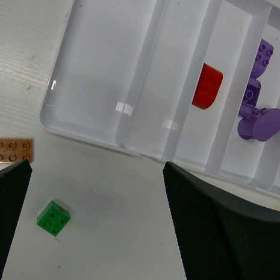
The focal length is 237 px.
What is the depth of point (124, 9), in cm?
31.7
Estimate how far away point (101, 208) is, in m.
0.340
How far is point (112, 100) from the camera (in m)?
0.326
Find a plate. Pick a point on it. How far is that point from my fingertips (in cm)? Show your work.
Where the fingertips would meet: at (95, 165), depth ≈ 14.9 cm
Plate: at (5, 150), depth ≈ 29.4 cm
Forward = object depth − fingertip depth = 29.4 − 14.9 = 14.5 cm
Right of the fingertips ≈ -11.9 cm
Down from the fingertips ≈ -0.1 cm
Distance = √(forward² + right² + down²) = √(14.5² + (-11.9)² + (-0.1)²) = 18.8 cm
